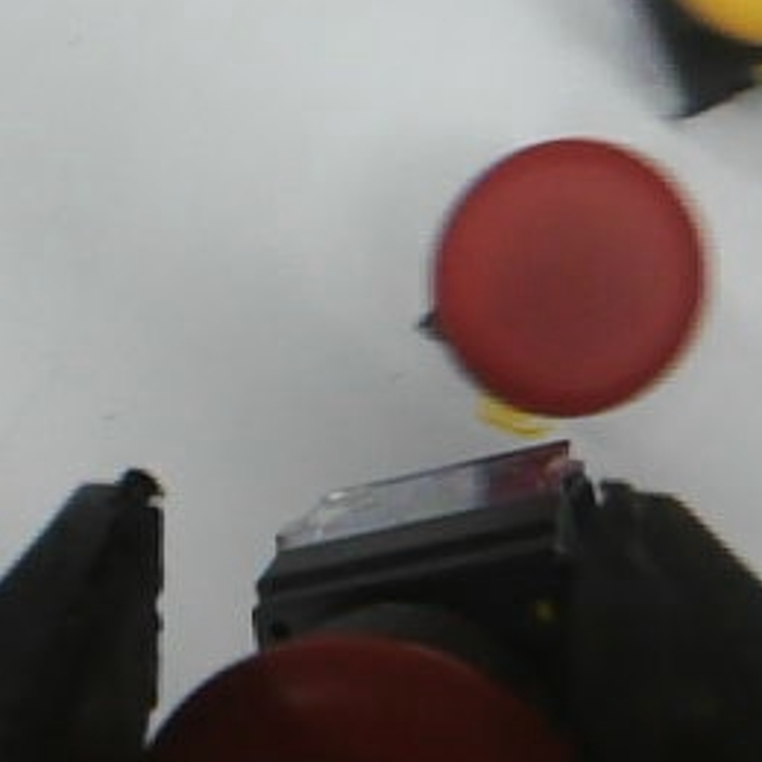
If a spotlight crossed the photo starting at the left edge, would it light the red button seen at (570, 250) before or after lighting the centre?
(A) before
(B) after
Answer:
B
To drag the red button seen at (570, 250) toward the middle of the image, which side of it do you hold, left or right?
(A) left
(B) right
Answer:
A
